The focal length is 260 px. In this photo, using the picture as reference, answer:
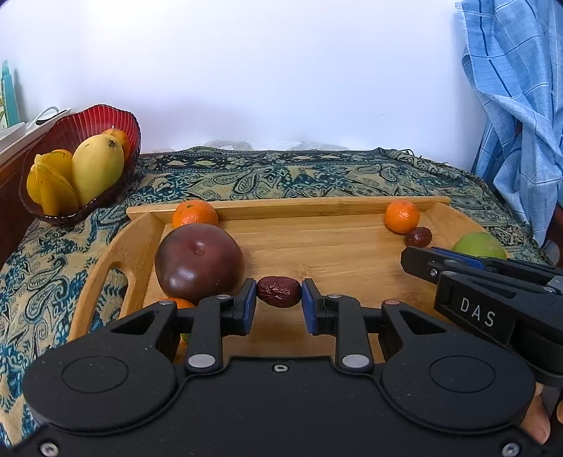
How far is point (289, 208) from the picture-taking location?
26.3cm

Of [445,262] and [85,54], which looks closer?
[445,262]

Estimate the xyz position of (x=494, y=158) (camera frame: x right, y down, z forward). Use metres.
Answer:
(0.532, -0.157, 0.478)

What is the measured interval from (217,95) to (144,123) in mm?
167

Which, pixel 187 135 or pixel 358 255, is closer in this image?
pixel 358 255

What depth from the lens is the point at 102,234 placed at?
235 millimetres

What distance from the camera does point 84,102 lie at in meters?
0.416

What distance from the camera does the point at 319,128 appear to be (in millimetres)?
519

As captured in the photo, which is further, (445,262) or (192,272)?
(192,272)

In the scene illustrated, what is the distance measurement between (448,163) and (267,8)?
57.1 centimetres

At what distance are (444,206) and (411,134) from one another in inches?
13.50

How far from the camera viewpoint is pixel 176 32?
37.4 cm

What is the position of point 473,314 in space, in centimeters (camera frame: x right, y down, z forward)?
(8.2, 3.9, 8.4)

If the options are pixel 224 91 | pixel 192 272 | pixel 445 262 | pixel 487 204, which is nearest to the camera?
pixel 445 262

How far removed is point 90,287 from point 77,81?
0.531 m

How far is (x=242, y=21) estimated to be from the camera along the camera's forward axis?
379mm

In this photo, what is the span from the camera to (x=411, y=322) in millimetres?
82

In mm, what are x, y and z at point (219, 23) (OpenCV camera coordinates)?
(-112, -369, 376)

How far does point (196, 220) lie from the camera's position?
21.6cm

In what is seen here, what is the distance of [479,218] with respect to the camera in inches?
12.07

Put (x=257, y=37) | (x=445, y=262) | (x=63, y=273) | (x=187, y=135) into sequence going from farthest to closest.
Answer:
(x=187, y=135) > (x=257, y=37) > (x=63, y=273) > (x=445, y=262)

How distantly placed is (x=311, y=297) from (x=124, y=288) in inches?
6.55

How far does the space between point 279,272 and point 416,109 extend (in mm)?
515
